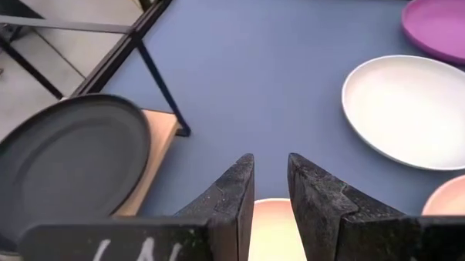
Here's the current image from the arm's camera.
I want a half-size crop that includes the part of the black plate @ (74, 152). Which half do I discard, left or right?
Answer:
right
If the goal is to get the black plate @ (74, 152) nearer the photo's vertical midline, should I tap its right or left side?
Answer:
left
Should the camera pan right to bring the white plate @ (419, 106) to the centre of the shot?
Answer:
yes
